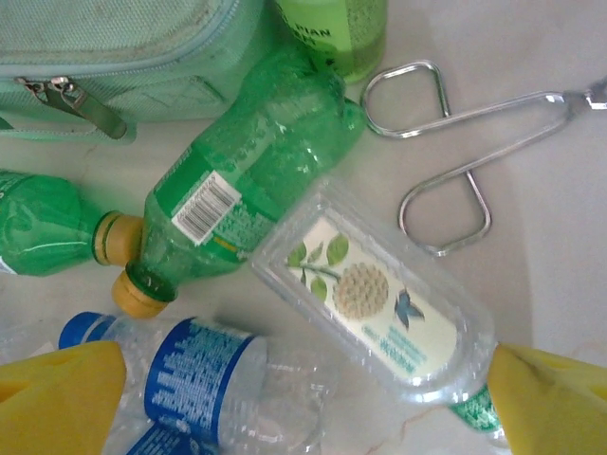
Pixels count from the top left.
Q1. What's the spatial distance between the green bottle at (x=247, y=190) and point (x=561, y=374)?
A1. Around 129 millimeters

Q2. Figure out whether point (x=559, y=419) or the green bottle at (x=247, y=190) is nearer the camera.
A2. Point (x=559, y=419)

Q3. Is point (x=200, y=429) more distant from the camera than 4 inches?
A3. Yes

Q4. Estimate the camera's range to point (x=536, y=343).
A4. Around 196 millimeters

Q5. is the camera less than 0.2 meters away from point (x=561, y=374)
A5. Yes

